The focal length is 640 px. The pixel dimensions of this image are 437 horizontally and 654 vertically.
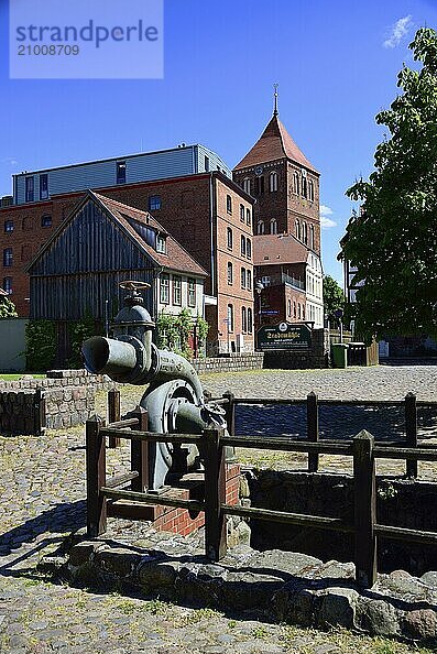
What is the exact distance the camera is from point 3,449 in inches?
433

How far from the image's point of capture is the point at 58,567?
207 inches

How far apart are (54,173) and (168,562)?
54.2 metres

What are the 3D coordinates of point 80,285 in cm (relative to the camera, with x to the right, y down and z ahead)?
(-789, -237, 3700)

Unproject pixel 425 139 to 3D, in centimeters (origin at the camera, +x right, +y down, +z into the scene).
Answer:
(410, -372, 1278)

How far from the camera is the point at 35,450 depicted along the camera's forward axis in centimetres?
1078

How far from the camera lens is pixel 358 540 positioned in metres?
4.67

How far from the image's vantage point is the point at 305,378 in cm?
2682

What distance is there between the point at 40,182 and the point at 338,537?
52.8 metres

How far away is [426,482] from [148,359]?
3915 mm

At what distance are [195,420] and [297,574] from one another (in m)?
2.57

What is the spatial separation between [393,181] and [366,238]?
130 cm

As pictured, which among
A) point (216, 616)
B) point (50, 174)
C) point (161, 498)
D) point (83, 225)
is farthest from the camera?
point (50, 174)

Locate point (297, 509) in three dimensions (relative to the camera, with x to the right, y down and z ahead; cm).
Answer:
(103, 238, 841)

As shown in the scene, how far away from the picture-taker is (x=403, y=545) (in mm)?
7722

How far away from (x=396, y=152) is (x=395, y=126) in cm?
86

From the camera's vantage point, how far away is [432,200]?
12770 millimetres

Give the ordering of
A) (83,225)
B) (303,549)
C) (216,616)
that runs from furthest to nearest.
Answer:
(83,225)
(303,549)
(216,616)

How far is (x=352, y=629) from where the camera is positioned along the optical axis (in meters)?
4.16

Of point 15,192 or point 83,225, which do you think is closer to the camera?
point 83,225

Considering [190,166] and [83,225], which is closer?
[83,225]

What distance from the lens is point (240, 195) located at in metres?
47.7

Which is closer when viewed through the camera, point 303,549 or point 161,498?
point 161,498
